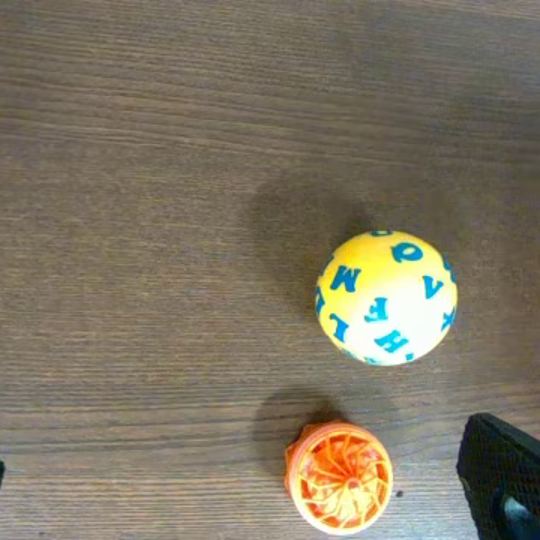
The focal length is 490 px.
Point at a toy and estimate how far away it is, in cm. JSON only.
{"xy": [338, 458], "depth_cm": 23.8}
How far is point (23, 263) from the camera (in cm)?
25.3
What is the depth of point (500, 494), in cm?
8.2
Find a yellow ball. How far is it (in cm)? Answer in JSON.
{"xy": [387, 293], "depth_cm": 21.1}
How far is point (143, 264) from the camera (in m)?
0.26
